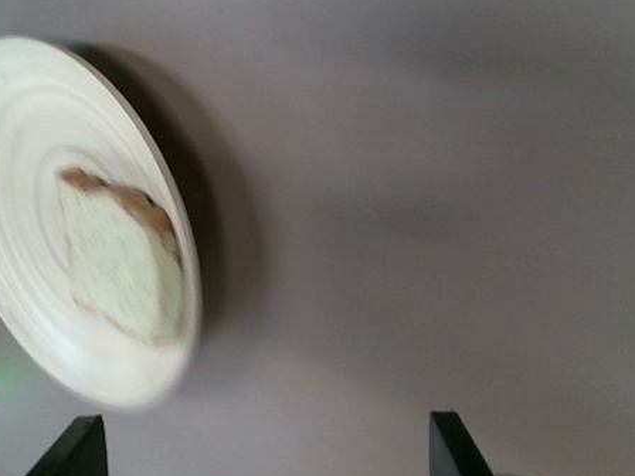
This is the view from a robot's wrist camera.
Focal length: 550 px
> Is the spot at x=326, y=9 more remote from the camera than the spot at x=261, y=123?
No.
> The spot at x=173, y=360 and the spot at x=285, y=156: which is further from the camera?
The spot at x=173, y=360.
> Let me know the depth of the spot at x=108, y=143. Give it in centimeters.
About 39.2 centimeters.
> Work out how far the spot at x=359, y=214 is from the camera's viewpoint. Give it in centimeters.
About 32.7 centimeters.
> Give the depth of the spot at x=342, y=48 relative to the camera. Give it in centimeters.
About 29.8 centimeters.
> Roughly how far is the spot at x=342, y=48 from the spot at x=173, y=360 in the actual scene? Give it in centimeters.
About 25.2 centimeters.
